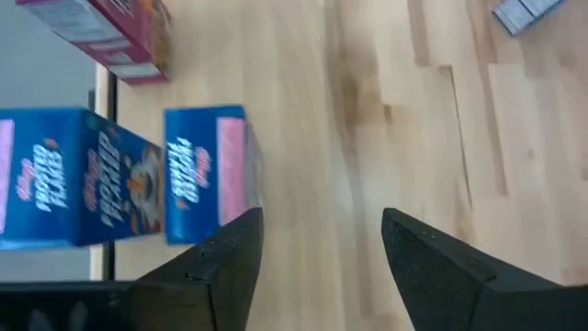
The bright blue cardboard cereal box at column 80, row 177 is positioned to the gripper's left.
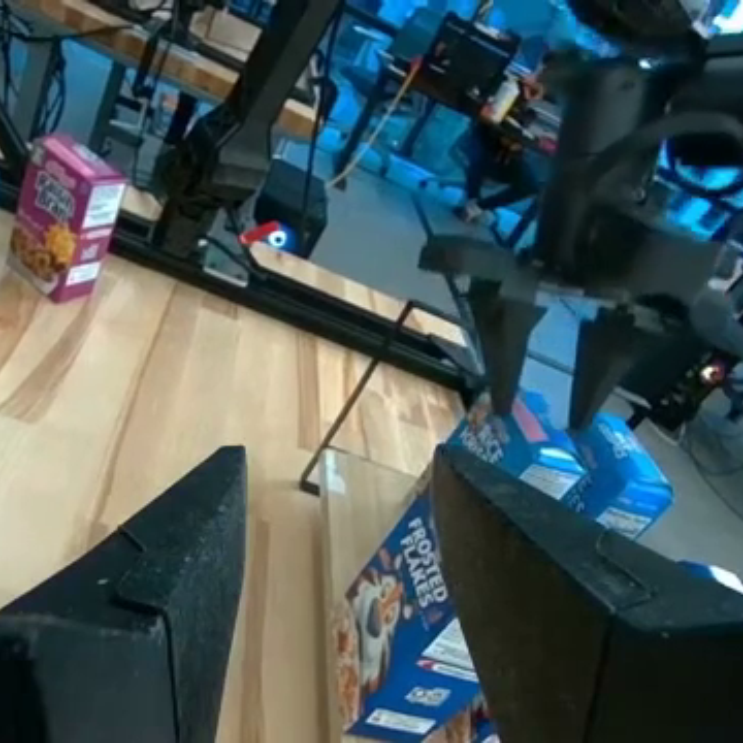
The blue cereal box at column 622, row 498 is positioned to the gripper's right.
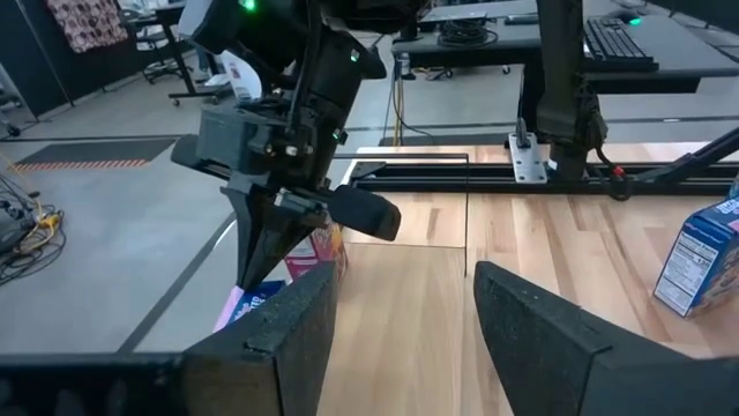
The box at column 699, row 282 is positioned to the gripper's right.
